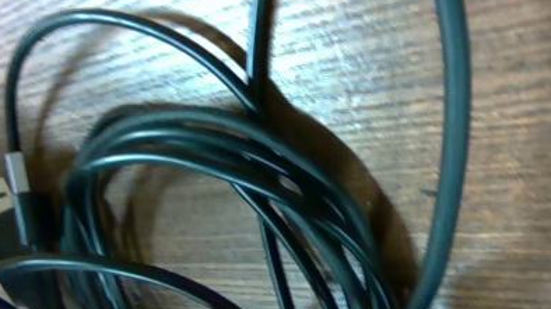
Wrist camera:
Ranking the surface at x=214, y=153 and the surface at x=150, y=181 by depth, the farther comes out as the surface at x=150, y=181.
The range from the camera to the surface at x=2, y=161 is 0.175 m.
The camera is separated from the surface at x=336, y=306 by 0.104 m.
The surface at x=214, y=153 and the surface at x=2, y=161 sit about 0.109 m from each other.
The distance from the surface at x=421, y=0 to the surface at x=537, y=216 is 0.046 m.
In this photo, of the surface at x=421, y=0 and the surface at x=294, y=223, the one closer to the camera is the surface at x=421, y=0.
